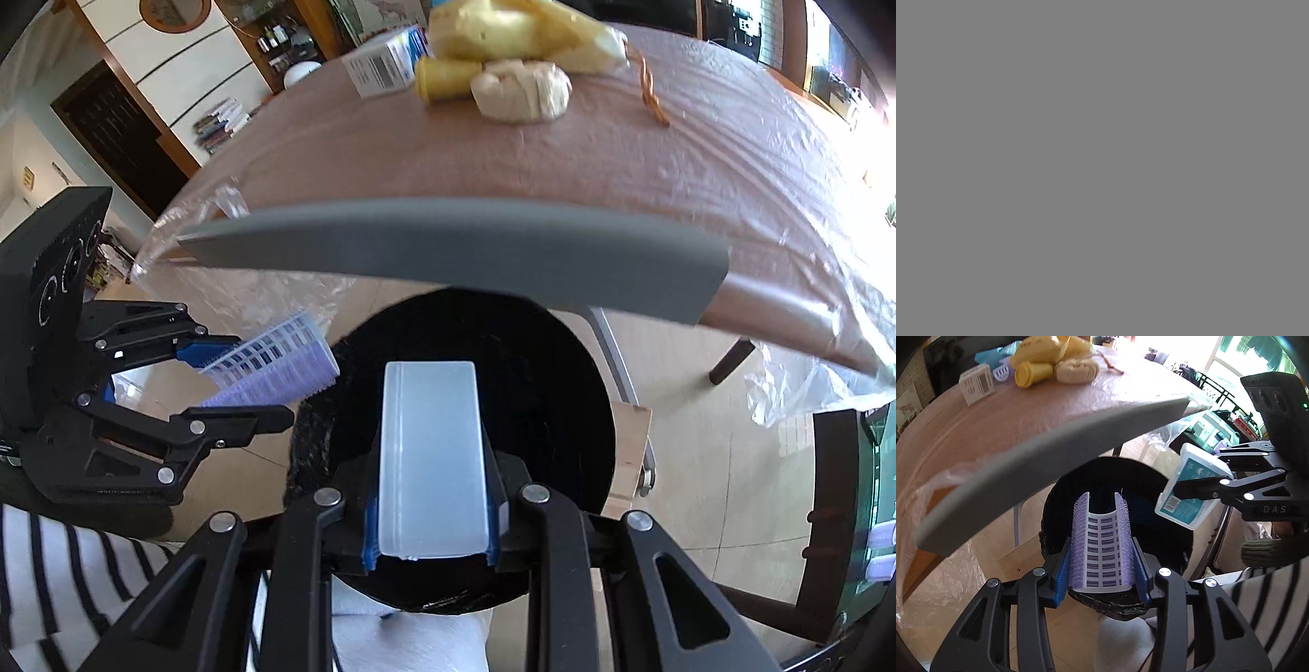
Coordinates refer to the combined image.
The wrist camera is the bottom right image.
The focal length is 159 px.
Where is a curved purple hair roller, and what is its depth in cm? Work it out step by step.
Location: (1101, 542)
Edges: (1070, 542), (1132, 543)
Size in pixels = sqrt((1132 - 1070)**2 + (543 - 542)**2) = 62 px
Real size ~ 3.8 cm
Distance = focal length * real size / size in pixels = 159 * 3.8 / 62 = 9.7 cm
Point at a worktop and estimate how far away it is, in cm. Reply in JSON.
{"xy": [1024, 421], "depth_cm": 10.7}
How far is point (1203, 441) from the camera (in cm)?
55.4
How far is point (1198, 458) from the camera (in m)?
0.110
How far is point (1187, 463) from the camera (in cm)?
11.8
